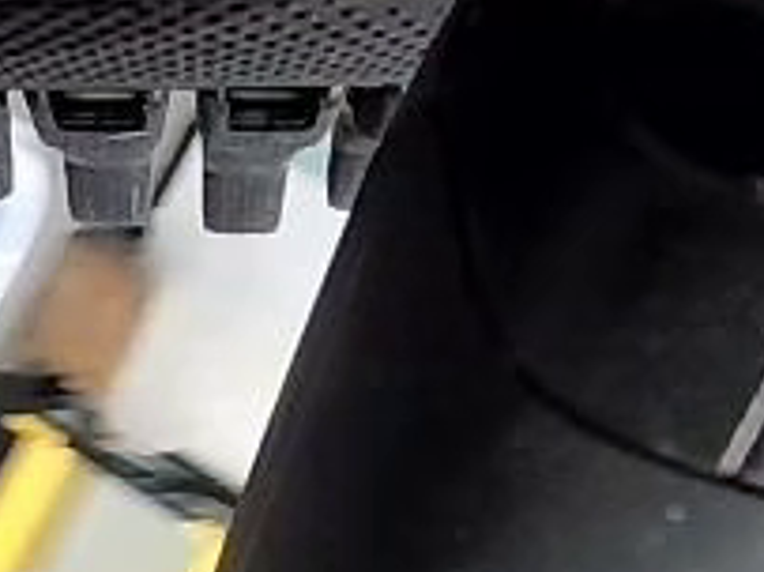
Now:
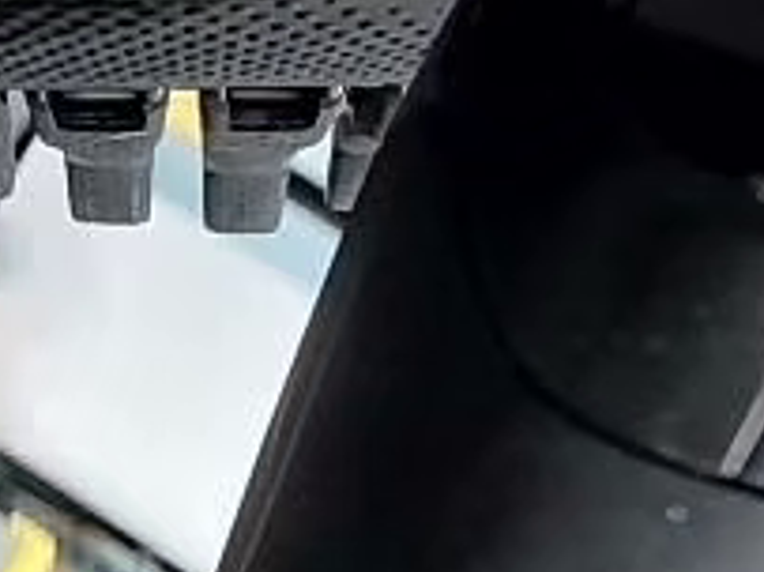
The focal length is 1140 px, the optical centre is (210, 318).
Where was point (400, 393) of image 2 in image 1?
on the gripper
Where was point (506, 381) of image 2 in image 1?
on the gripper
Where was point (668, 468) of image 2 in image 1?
on the gripper
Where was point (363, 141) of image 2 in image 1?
on the gripper
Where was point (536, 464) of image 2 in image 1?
on the gripper
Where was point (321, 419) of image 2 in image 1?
on the gripper
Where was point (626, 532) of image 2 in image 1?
on the gripper
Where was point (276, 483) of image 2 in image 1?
on the gripper
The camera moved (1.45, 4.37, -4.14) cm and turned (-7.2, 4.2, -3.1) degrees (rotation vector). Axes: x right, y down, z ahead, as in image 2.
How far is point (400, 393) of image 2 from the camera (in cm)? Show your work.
In image 1: it moves with the camera, so can't triangulate
Depth by eye ≈ 6.9 cm
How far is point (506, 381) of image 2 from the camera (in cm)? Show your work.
In image 1: it moves with the camera, so can't triangulate
Depth by eye ≈ 6.5 cm
